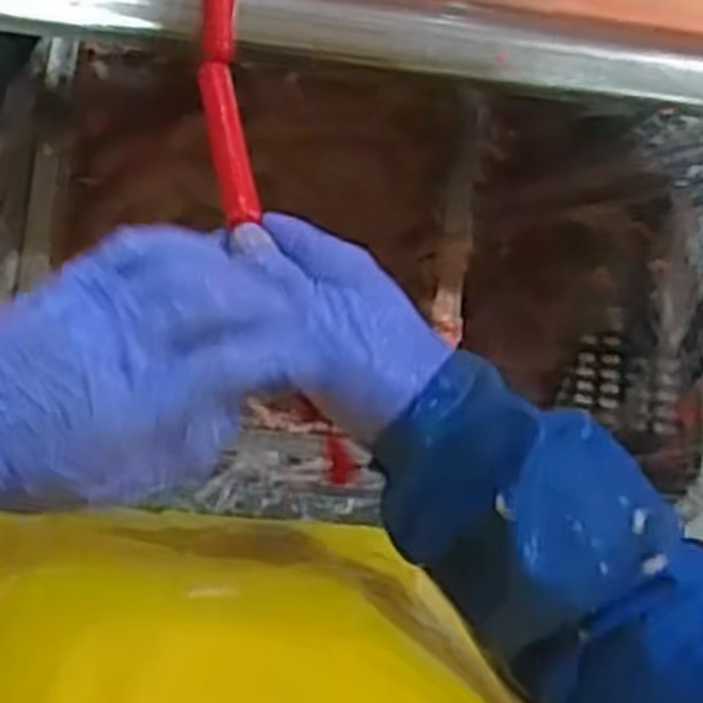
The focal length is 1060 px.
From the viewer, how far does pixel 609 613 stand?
41.0 centimetres

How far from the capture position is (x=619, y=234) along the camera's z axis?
0.82 meters

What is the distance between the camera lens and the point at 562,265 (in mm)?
865

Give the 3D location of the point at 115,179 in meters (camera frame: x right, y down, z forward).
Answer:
(-0.196, -0.143, 0.862)

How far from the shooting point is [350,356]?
16.89 inches

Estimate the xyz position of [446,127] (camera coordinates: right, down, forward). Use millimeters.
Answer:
(76, -184, 865)

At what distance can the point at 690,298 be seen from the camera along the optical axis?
0.74m

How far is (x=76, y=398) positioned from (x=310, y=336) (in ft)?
0.33

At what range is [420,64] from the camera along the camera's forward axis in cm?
59.2

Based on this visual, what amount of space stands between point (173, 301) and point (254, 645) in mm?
127

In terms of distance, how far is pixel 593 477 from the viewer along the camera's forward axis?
43.3cm

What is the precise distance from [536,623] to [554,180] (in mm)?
503

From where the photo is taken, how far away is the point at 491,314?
93.6 centimetres

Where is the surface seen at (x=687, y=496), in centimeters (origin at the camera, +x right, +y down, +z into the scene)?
(22.1, 9.4, 72.8)

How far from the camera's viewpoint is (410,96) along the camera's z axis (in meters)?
0.87
